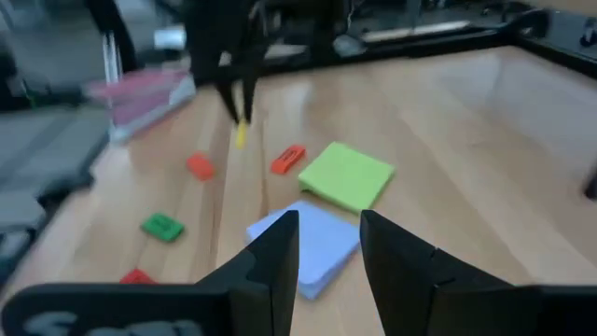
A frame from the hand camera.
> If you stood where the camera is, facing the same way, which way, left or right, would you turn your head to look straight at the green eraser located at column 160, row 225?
Left.
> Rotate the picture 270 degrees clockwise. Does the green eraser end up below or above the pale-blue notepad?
Below.
